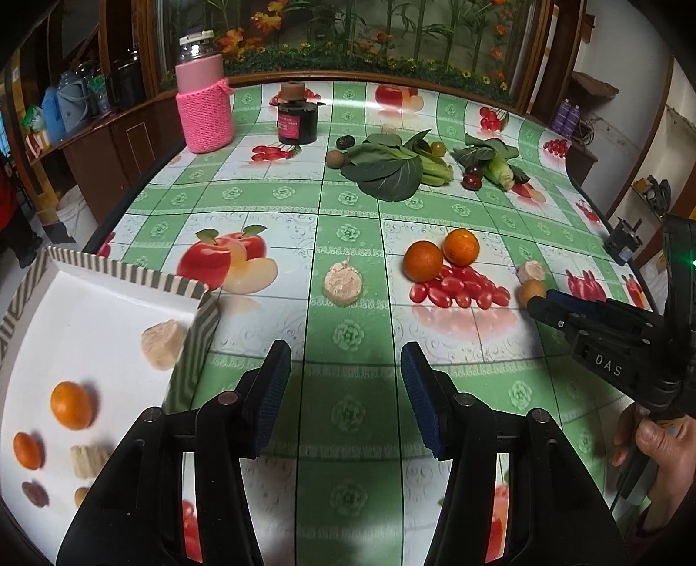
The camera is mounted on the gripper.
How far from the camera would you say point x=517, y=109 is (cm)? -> 94.8 cm.
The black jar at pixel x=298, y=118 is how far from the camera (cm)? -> 30.6 cm.
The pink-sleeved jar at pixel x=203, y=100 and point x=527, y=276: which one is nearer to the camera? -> Point x=527, y=276.
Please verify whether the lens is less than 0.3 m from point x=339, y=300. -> Yes.
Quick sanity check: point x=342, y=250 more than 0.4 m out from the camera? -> No.
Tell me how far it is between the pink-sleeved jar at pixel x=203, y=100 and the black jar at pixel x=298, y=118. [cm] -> 13.5 cm.
